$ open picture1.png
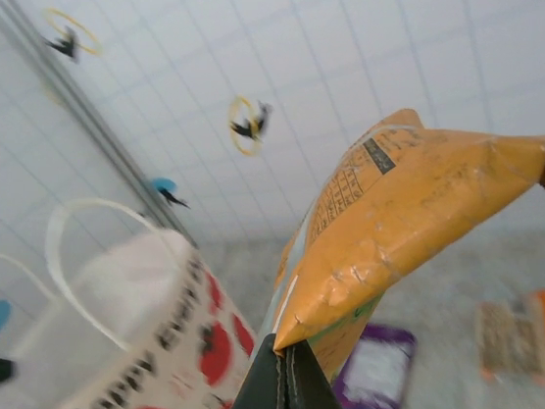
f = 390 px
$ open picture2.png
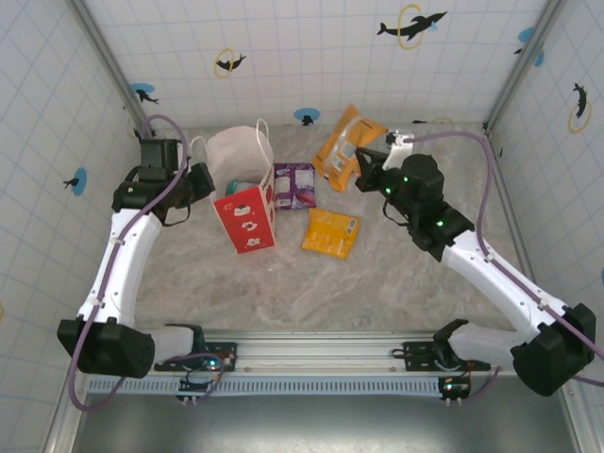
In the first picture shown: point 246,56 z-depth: 21.8 inches
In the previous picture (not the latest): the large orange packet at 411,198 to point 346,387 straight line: 15.7 inches
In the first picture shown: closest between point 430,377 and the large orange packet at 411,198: the large orange packet at 411,198
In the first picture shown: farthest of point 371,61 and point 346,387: point 371,61
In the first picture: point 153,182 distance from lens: 33.7 inches
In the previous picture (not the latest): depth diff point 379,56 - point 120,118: -11.2 inches
